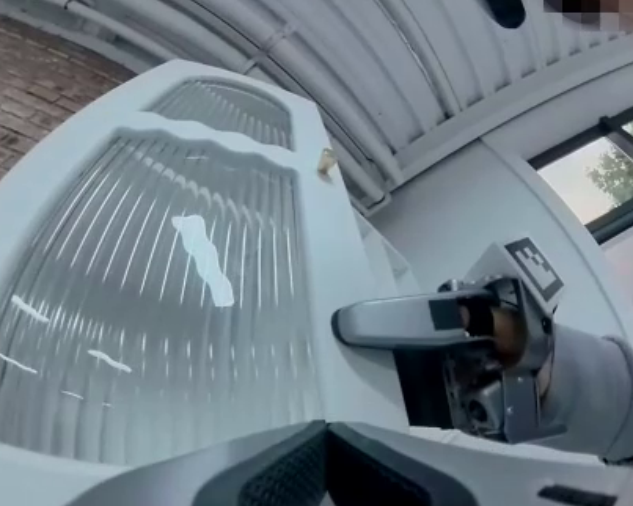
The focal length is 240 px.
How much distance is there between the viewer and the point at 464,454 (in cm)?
5.1

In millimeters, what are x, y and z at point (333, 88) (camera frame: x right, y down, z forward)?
(70, -749, 1016)

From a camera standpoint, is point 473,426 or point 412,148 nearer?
point 473,426

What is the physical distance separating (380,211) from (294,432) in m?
1.791

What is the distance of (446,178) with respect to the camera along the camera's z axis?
147.6cm

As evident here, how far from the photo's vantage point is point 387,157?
50.19 inches

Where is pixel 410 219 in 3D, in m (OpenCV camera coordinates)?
(0.619, -0.240, 1.533)

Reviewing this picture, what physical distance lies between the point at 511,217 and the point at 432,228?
453 millimetres

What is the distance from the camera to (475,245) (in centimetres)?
114.0

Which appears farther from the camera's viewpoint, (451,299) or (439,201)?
(439,201)

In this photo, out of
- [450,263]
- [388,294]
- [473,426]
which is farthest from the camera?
[450,263]

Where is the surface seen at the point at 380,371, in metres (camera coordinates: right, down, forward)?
(0.042, 0.076, 0.136)

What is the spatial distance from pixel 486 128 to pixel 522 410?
1858 mm

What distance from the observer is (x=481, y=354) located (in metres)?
0.136

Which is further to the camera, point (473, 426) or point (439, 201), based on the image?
point (439, 201)

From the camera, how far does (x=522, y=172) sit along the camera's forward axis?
1113 mm

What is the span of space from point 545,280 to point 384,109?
167.7 cm

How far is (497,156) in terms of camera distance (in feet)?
4.178

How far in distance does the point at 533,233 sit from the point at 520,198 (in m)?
0.233

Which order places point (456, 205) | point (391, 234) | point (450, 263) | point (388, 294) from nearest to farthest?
point (388, 294) → point (450, 263) → point (456, 205) → point (391, 234)

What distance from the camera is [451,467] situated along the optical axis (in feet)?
0.151

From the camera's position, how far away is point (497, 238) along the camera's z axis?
1.073 metres

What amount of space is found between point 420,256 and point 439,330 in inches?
53.07
